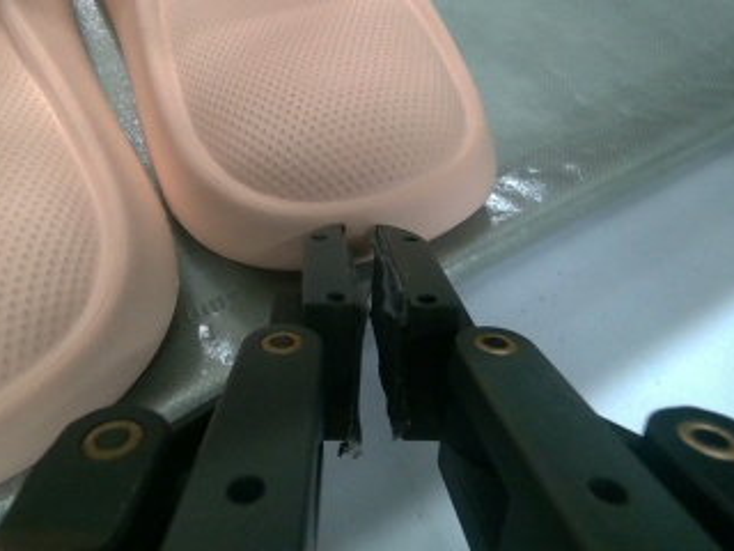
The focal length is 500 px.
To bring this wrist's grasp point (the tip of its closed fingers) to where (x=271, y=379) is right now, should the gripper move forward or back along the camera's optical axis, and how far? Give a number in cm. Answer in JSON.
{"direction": "back", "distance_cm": 4.8}

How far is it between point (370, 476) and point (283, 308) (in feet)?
0.140

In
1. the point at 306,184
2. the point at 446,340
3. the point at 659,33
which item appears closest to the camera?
the point at 446,340

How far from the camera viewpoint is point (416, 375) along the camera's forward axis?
0.267 feet

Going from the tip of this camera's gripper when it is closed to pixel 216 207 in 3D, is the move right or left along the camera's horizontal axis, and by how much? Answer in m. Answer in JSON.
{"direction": "left", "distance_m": 0.034}

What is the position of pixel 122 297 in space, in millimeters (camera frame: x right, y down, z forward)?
(-46, 4, 90)

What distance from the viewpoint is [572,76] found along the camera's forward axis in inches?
6.96

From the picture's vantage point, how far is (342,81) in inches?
4.75

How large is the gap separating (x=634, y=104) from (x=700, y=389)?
97mm

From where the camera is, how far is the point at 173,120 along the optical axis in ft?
0.377

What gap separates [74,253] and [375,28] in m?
0.095

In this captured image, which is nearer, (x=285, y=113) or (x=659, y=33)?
(x=285, y=113)

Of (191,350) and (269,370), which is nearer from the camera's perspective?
(269,370)

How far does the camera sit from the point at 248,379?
6.6cm

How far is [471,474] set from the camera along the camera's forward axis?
0.240 feet

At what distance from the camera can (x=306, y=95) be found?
0.117 metres

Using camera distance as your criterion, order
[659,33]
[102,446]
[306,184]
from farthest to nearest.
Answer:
[659,33] > [306,184] > [102,446]

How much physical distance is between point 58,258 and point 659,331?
0.139 metres

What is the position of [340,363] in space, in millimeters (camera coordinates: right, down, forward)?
(-4, 14, 82)

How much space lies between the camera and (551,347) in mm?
126

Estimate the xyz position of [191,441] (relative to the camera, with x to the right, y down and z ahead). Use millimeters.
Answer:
(-24, 22, 65)

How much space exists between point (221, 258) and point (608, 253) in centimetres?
10.5

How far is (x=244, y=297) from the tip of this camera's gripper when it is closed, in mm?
31

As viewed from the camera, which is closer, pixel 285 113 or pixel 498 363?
pixel 498 363

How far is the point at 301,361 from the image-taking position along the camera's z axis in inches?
2.77

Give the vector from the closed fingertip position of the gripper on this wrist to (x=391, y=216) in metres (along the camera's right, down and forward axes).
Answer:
(0.005, -0.021, 0.001)

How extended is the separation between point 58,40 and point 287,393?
12.3 cm
